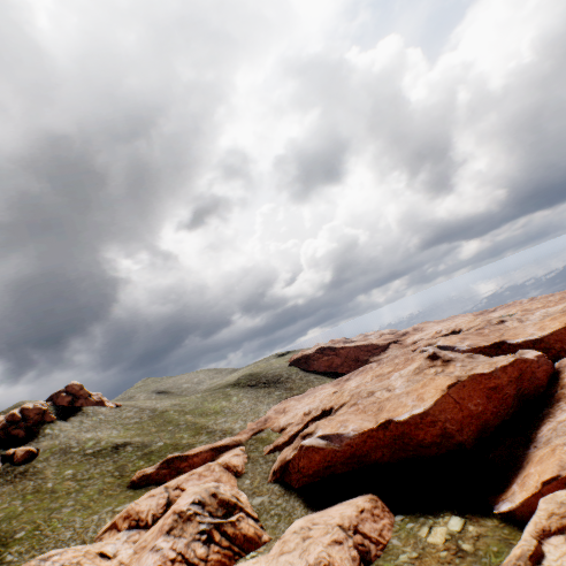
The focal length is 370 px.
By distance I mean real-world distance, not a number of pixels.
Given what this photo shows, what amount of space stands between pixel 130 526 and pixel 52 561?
1045 cm

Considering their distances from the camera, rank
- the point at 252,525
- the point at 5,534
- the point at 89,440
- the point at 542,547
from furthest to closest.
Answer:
the point at 89,440, the point at 5,534, the point at 252,525, the point at 542,547

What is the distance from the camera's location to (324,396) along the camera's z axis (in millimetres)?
66813

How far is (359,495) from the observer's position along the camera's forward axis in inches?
1616

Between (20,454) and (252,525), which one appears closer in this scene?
(252,525)

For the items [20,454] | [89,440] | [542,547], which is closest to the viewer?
[542,547]

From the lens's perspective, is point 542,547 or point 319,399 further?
point 319,399

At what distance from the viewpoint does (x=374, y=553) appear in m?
31.9

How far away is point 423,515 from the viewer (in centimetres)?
3581

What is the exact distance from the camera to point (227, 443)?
57.8 metres

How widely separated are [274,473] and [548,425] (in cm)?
3354

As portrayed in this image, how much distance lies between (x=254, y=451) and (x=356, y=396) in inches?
714

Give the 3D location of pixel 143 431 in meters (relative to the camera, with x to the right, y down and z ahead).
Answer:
(-27.52, 29.83, 69.45)

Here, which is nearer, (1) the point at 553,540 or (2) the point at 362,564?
(1) the point at 553,540

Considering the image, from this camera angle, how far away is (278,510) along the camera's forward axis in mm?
41219

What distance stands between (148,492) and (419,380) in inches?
1666

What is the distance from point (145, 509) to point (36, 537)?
14150 millimetres

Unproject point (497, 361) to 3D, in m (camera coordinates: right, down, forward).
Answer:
(31.61, 12.14, 53.88)

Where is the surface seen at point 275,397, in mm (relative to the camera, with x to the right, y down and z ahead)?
(-1704, 25531, 77870)

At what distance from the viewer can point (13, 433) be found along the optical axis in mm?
67648

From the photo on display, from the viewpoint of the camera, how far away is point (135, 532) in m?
39.2

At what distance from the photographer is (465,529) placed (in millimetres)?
32983

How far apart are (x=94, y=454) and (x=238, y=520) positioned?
38745mm
